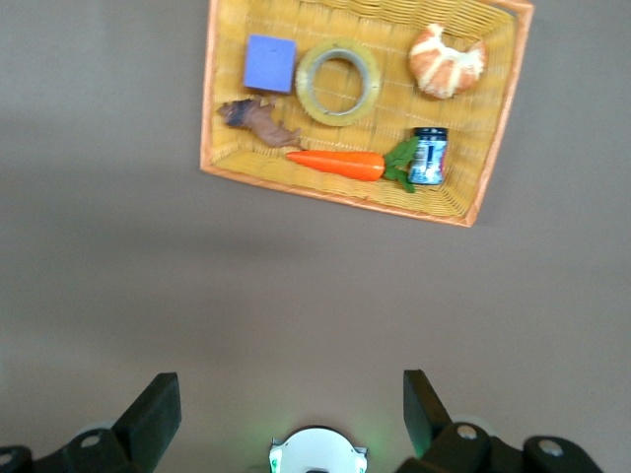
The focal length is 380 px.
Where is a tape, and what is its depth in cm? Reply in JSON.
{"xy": [342, 48], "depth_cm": 49.6}
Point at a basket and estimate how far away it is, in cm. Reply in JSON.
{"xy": [386, 25], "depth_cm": 52.4}
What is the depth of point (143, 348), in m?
0.683
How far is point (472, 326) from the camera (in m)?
0.644
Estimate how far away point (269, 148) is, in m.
0.565
